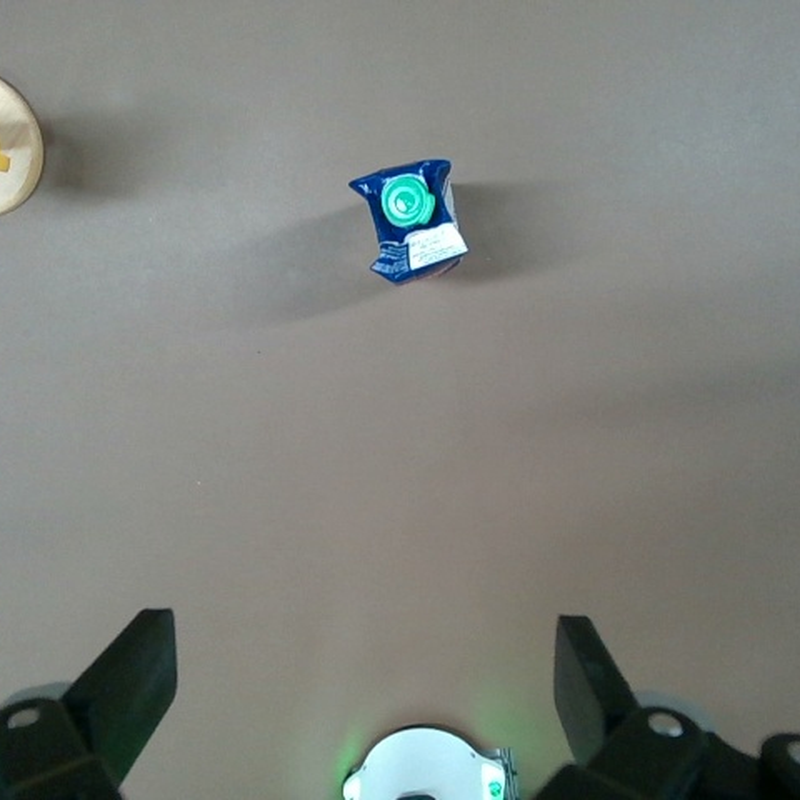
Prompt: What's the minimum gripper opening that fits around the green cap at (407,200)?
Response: 1.3 in.

